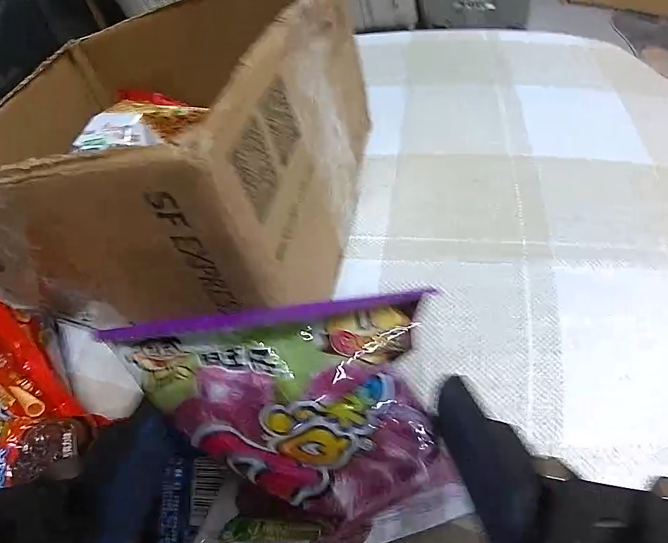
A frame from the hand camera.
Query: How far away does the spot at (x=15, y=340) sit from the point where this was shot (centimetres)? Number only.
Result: 16
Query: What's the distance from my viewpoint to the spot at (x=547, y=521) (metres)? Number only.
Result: 0.06
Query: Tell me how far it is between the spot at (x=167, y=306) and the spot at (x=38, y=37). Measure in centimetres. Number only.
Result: 233
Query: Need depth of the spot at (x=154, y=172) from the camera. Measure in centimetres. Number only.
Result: 11
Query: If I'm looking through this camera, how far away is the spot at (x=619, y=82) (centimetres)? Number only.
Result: 28
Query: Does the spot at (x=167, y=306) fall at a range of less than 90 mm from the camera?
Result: no
